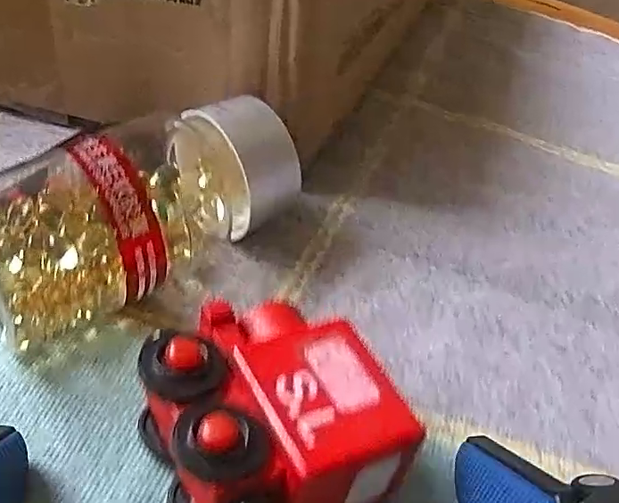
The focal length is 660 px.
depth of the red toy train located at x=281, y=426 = 12.6 cm
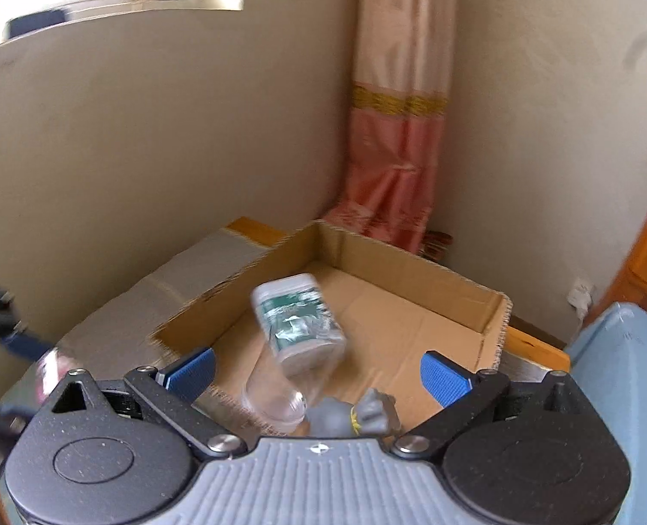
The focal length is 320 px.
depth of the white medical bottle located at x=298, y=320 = 27.5 cm
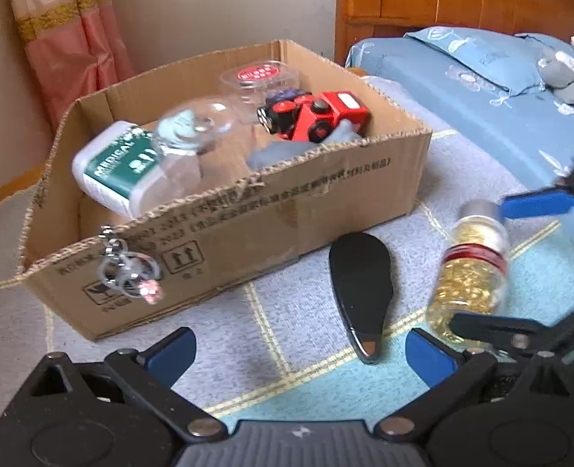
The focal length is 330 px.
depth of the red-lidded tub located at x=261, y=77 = 29.8 cm
